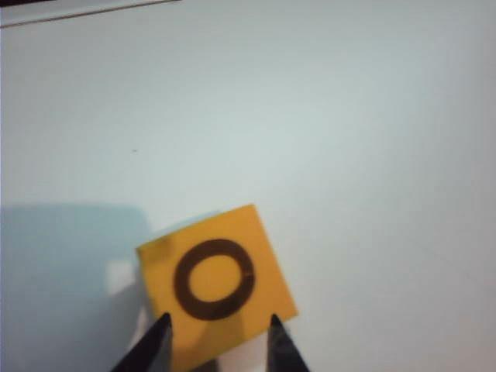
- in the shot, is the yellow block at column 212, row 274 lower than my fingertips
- No.
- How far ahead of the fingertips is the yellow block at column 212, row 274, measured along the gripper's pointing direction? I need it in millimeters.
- The yellow block at column 212, row 274 is 36 mm ahead.
